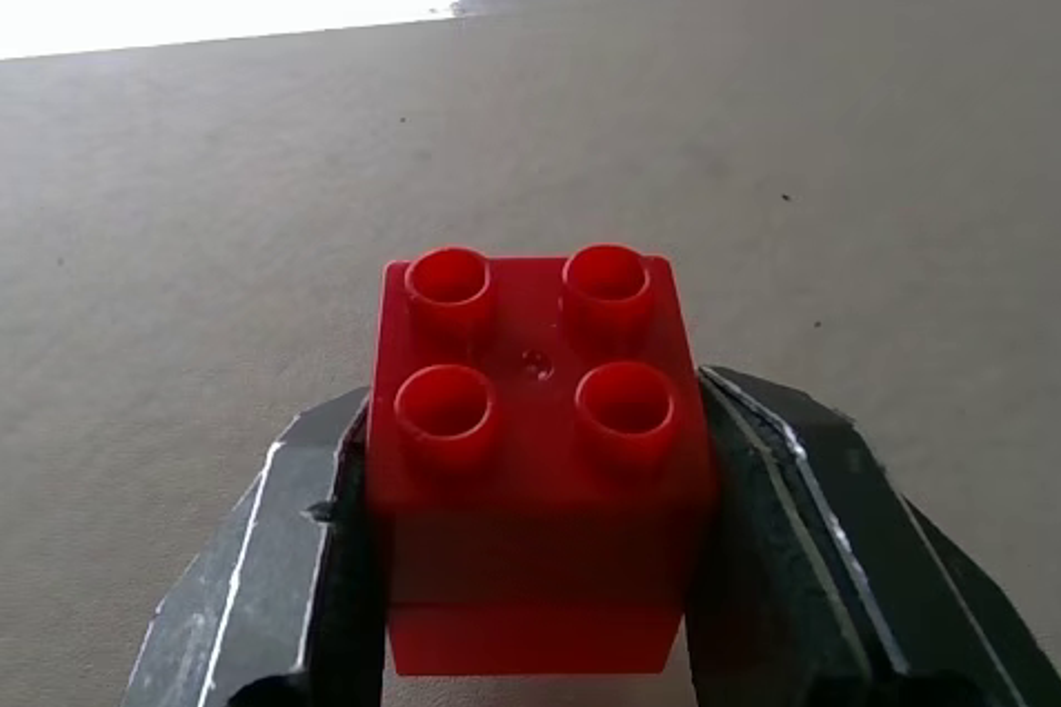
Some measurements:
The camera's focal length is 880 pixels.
If you measured the red cube at x=534, y=427 with a tape, what would you get along its longest side in cm?
4.3
Quick one: depth of the red cube at x=534, y=427 in cm?
7.7
need width of the red cube at x=534, y=427
Measure in cm.
3.0
